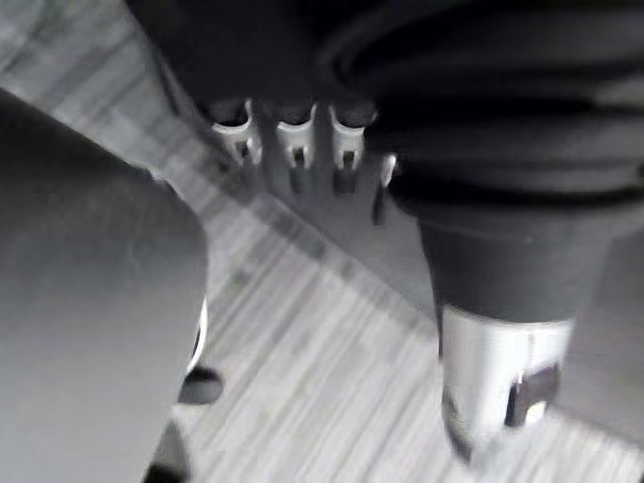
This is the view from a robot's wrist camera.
**Range to point (149, 393), in m?**
0.109

**What distance is point (278, 73) from the camera at, in m?**
0.063

**depth from camera for point (243, 276)
I need it in m.**
0.649

